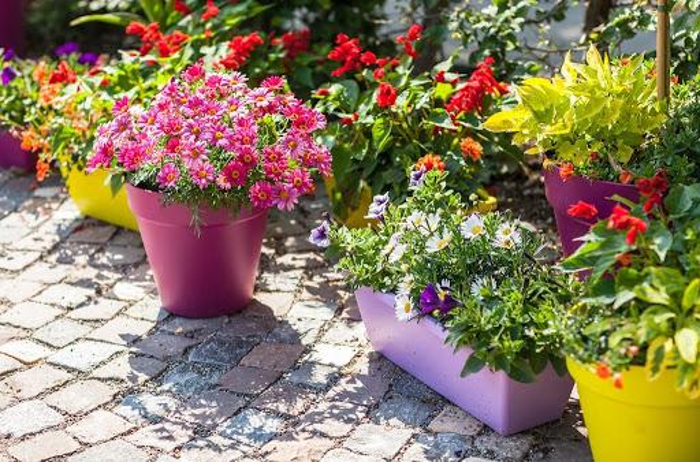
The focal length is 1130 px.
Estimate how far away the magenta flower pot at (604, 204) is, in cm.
352.7
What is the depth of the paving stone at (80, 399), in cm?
346.9
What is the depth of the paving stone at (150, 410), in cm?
340.2
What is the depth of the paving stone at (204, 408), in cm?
339.6
